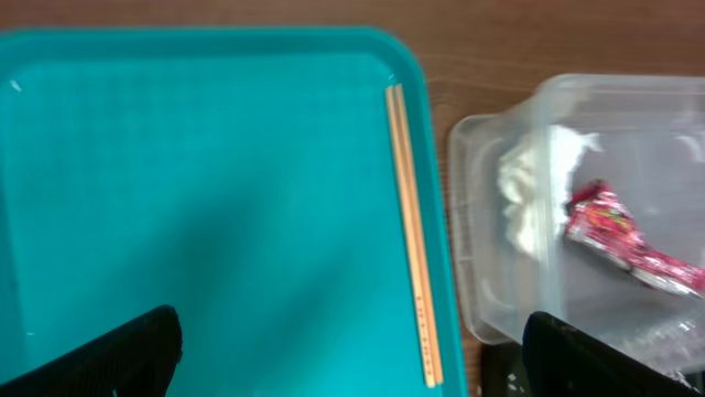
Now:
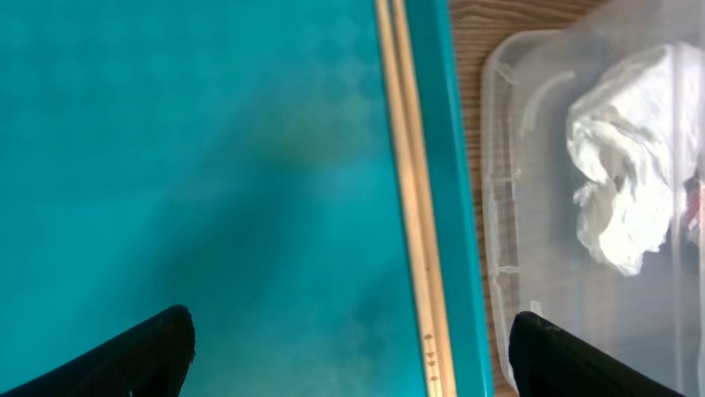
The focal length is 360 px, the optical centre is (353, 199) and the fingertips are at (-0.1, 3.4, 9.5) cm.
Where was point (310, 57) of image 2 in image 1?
[337, 127]
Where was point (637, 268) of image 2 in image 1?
[541, 255]
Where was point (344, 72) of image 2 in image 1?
[365, 137]
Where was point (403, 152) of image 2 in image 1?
[402, 184]
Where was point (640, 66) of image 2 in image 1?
[537, 137]
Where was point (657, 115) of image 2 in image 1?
[546, 166]
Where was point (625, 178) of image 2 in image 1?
[531, 201]
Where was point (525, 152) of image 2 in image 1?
[475, 186]
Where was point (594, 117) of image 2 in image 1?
[512, 165]
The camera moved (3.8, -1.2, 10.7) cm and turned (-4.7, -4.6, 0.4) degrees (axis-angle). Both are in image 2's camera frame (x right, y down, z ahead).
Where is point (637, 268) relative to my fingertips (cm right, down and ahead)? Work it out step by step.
Same point in image 1: (541, 255)
Lens distortion: small
Without the rotation = (541, 255) rotated by (4.7, 4.6, -0.4) degrees = (578, 226)
Shift in x = 578 − 637 = -59 px
Pixels from centre = 578 − 353 = 225 px
Depth = (focal length × move right − pixels from centre × move ahead) ÷ shift = (360 × 3.8 − 225 × 10.7) ÷ (-59) = (1368 − 2407.5) ÷ (-59) = -1039.5 ÷ (-59) = 17.6 cm
Right of the camera ≈ 14.1 cm
Down from the camera ≈ 3.4 cm
From the fingertips = (right, down, depth) − fingertips = (14.1, 3.4, 17.6) − (-0.1, 3.4, 9.5) = (14.2, 0.0, 8.1) cm
Between the fingers? no
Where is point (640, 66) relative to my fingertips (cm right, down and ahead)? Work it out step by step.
Same point in image 1: (537, 137)
Lens distortion: small
Without the rotation = (537, 137) rotated by (4.7, 4.6, -0.4) degrees = (578, 101)
Shift in x = 578 − 640 = -62 px
Pixels from centre = 578 − 353 = 225 px
Depth = (focal length × move right − pixels from centre × move ahead) ÷ shift = (360 × 3.8 − 225 × 10.7) ÷ (-62) = (1368 − 2407.5) ÷ (-62) = -1039.5 ÷ (-62) = 16.8 cm
Right of the camera ≈ 13.6 cm
Down from the camera ≈ -6.3 cm
From the fingertips = (right, down, depth) − fingertips = (13.6, -6.3, 16.8) − (-0.1, 3.4, 9.5) = (13.7, -9.7, 7.3) cm
Between the fingers? no
